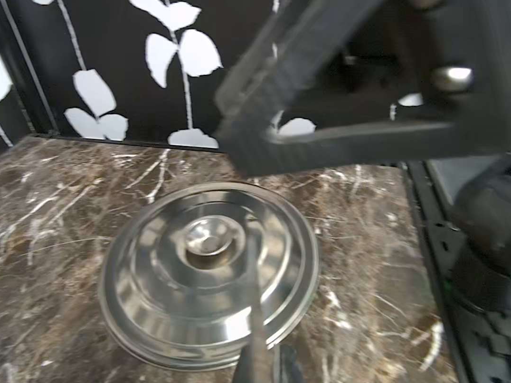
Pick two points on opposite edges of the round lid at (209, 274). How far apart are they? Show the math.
Real size ≈ 25.5 cm
Edges: (106, 321), (310, 229)
Size in the image = √((310 − 106)² + (321 − 229)²) = 224 px
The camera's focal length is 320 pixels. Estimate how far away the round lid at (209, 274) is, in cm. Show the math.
Depth = focal length × real size ÷ size in the image = 320 × 25.5 ÷ 224 = 36.4 cm
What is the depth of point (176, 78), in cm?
60.7
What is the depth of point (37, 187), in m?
0.508
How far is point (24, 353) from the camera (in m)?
0.309
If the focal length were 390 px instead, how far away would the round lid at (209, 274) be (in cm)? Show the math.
Depth = focal length × real size ÷ size in the image = 390 × 25.5 ÷ 224 = 44.4 cm
